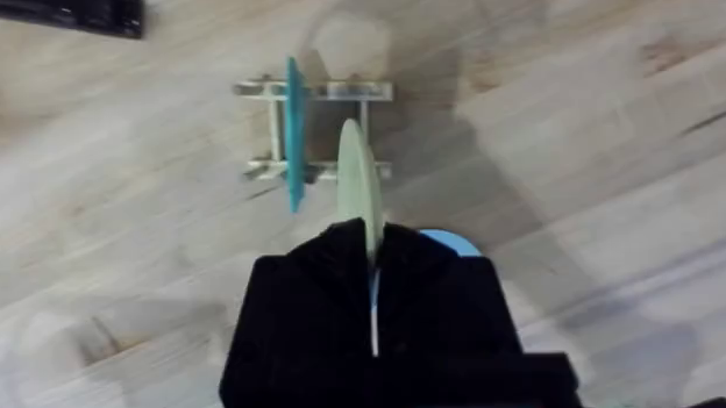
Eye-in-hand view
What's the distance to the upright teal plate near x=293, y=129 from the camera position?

268 millimetres

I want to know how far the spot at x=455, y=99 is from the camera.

371 millimetres

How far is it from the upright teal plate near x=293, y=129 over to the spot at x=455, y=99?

168 millimetres

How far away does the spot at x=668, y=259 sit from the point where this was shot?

400 millimetres

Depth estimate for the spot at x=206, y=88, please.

376 millimetres

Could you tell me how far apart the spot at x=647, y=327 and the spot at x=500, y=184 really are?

210 millimetres

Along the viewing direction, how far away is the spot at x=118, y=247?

414 millimetres

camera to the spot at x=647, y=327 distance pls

416 millimetres

